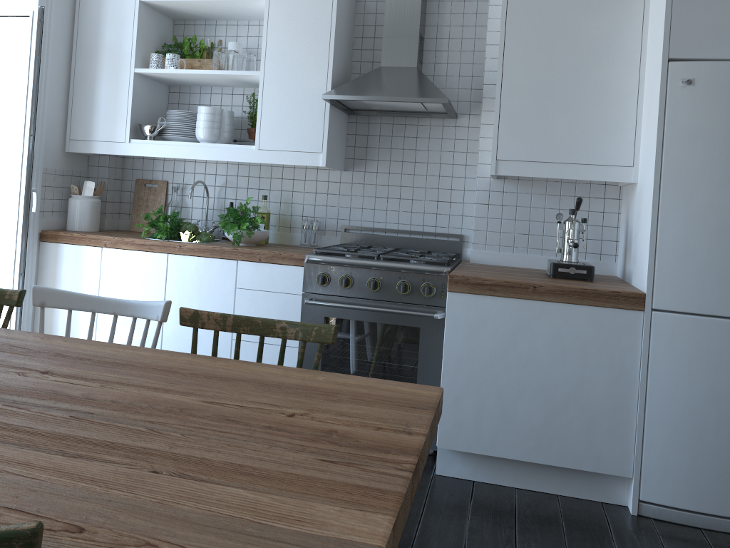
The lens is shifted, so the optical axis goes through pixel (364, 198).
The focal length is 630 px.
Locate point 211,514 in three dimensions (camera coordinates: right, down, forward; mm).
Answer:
(-212, 435, 866)

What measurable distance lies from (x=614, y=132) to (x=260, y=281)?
1.85m

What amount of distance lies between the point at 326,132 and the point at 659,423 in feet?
6.57

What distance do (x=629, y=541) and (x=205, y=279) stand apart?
7.27ft

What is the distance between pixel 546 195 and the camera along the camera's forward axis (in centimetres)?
326

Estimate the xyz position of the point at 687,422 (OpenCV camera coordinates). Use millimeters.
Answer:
(1248, 865, 2429)

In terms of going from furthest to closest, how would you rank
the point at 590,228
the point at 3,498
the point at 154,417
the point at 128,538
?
the point at 590,228 > the point at 154,417 > the point at 3,498 > the point at 128,538

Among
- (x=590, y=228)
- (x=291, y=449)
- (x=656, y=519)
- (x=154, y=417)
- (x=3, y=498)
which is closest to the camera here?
(x=3, y=498)

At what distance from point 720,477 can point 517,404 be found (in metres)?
0.78

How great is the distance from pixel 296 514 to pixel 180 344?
8.51 ft

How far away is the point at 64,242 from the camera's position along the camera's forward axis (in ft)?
11.4

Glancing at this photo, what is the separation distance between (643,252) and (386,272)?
1.10 meters

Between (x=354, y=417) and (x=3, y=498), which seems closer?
(x=3, y=498)

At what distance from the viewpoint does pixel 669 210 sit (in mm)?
2473

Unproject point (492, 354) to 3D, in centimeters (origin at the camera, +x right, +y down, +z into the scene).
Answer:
(53, 65, 262)

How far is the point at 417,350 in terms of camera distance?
2.88m

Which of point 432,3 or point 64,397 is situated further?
point 432,3

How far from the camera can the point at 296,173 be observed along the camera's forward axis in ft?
12.2

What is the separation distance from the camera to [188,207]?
12.7 ft

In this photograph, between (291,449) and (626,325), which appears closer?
(291,449)

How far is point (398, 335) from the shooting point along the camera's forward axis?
9.52ft

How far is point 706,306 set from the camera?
2421 mm

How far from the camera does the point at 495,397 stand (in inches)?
103
